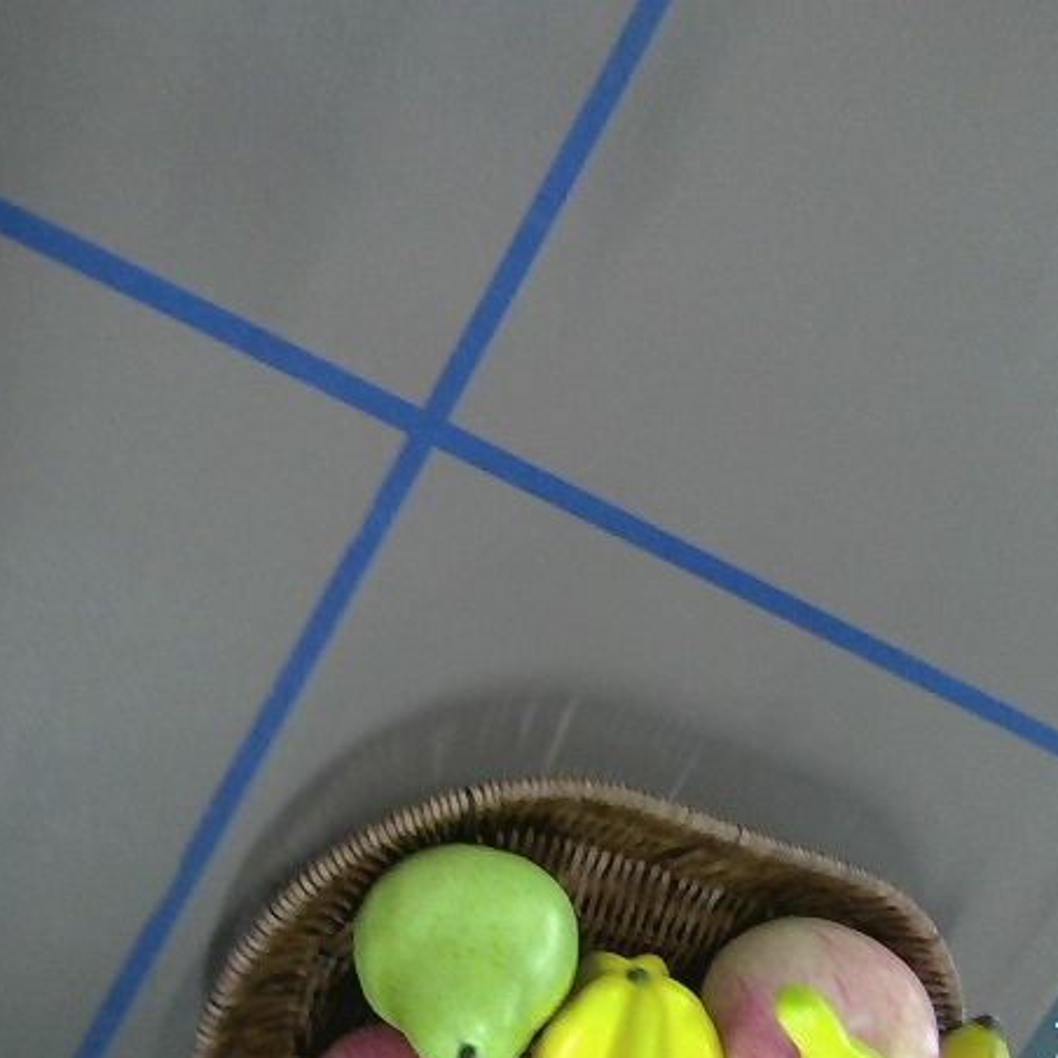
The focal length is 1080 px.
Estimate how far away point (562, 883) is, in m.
0.417
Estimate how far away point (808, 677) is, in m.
0.427
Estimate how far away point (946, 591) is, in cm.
43.1
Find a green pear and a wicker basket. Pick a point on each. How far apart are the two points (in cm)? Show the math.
Green pear: at (464, 930), depth ≈ 35.3 cm
Wicker basket: at (668, 878), depth ≈ 42.4 cm
Gap in the image plane ≈ 8.4 cm
Depth gap = 42.4 - 35.3 = 7.1 cm
Distance = sqrt(gap in the image plane^2 + depth gap^2) = sqrt(8.4^2 + 7.1^2) = 11.0 cm
